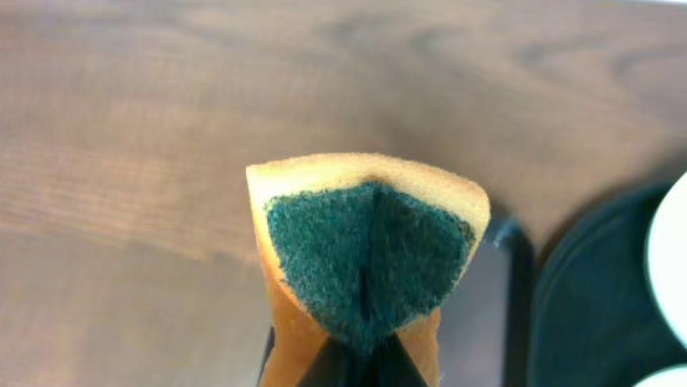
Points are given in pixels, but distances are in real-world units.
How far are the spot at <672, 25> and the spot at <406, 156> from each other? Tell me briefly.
roughly 32.6 centimetres
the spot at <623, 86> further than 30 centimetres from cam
Yes
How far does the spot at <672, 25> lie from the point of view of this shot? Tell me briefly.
It's about 41.3 centimetres away.
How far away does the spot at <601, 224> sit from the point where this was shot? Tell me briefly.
Approximately 33.2 centimetres.
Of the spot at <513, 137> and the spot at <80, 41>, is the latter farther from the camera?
Yes
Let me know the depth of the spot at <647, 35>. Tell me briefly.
41.0 centimetres, roughly.
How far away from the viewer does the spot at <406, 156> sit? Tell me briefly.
The camera is 37.8 centimetres from the spot at <406, 156>.
